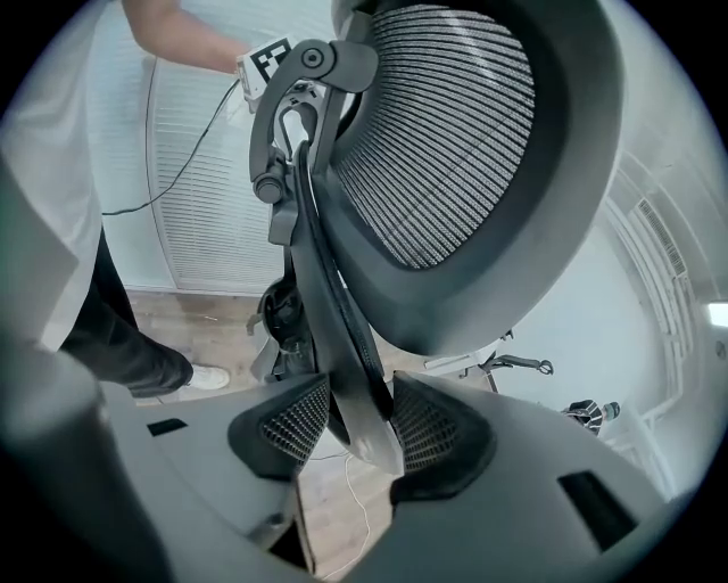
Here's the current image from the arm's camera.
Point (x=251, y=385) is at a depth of 84.0 cm.
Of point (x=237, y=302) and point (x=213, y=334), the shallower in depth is point (x=213, y=334).
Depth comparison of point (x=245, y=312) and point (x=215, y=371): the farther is point (x=245, y=312).
